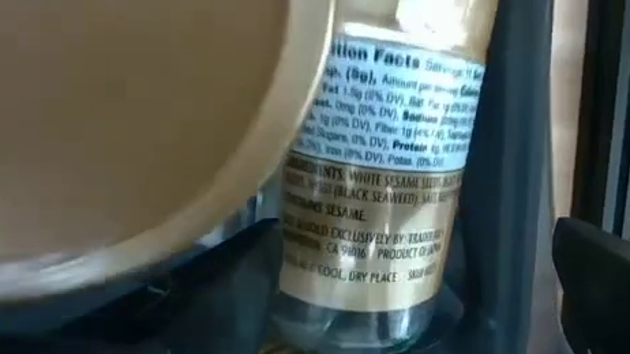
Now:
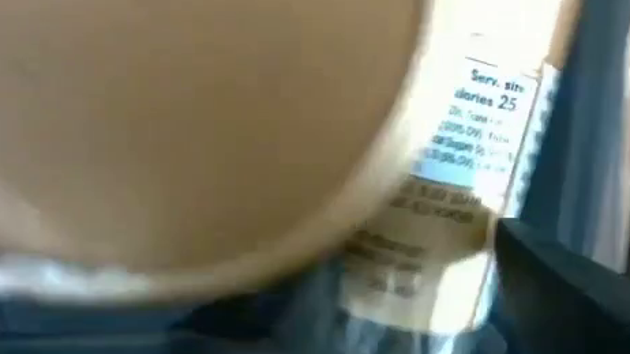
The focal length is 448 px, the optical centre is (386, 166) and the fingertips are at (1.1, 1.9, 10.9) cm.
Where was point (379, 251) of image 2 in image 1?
[325, 239]
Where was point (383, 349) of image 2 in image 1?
[336, 328]
